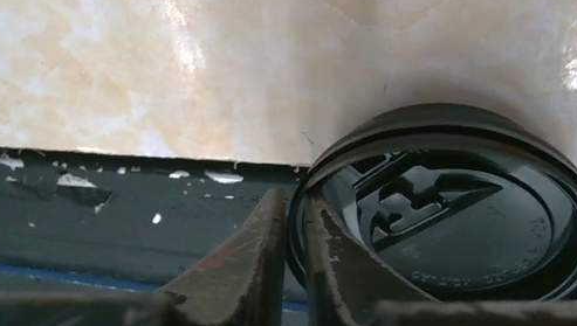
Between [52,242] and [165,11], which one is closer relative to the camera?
[165,11]

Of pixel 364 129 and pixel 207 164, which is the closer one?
pixel 364 129

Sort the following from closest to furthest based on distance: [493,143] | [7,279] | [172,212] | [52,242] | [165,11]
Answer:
[493,143] < [165,11] < [172,212] < [52,242] < [7,279]

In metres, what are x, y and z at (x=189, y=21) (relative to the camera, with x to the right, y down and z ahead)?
(-0.031, -0.044, 0.156)

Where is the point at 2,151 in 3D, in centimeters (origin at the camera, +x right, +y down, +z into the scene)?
(-11.6, -0.5, 21.0)

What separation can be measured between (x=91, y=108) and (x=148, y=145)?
0.95 inches

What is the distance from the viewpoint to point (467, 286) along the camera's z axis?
0.562 feet

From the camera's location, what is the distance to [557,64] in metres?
0.135

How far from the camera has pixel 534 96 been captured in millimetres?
142

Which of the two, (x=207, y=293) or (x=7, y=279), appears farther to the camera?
(x=7, y=279)

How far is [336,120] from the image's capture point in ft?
0.535

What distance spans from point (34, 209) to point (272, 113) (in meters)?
0.123

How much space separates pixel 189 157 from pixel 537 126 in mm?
118

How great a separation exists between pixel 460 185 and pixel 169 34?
102 mm

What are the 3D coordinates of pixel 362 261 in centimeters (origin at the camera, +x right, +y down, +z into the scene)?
(1.3, 1.8, 9.3)

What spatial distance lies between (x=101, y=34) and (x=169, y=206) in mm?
71

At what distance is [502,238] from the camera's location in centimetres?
15.9

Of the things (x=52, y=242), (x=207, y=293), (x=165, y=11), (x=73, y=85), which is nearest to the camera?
(x=207, y=293)

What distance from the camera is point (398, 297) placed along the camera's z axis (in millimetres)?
75

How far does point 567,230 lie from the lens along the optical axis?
5.89 inches

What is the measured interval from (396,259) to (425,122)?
54mm

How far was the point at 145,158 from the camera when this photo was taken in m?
0.193

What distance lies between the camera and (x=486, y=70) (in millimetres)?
141
